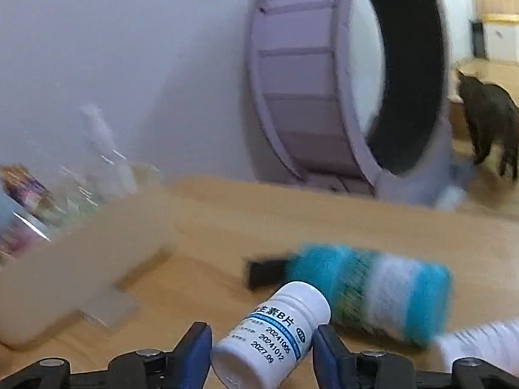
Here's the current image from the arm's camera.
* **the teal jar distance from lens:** 0.22m
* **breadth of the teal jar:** 0.04m
